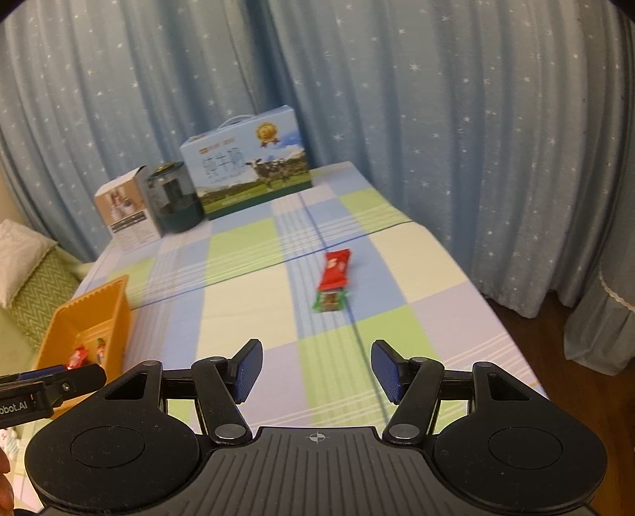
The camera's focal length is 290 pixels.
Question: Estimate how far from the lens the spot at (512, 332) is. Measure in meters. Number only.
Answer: 1.086

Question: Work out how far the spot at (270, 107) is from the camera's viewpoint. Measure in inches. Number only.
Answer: 29.8

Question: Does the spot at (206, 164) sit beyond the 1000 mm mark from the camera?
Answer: No

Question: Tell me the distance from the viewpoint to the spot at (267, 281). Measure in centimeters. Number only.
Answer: 47.5

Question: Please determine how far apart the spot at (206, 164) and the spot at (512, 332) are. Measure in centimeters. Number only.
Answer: 130.5

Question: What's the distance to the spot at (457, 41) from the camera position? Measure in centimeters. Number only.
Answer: 58.0

